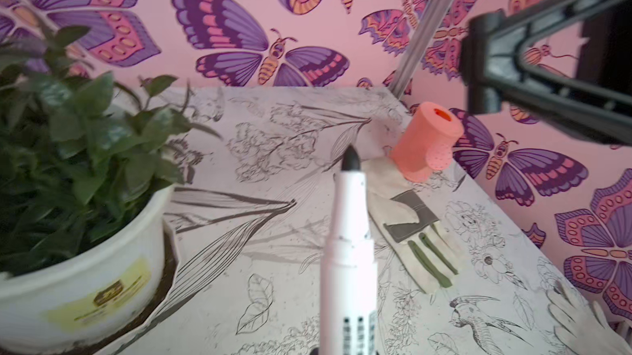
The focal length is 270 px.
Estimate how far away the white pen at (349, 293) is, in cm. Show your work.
Real size ≈ 1.2 cm
Opposite edges: (320, 293), (376, 294)
Size in pixels = √((376 - 320)² + (294 - 293)²) = 56 px
Distance from the camera = focal length × real size / size in pixels = 270 × 1.2 / 56 = 5.8 cm
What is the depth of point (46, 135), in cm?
15.0
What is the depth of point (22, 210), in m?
0.154
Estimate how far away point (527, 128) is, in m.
0.590
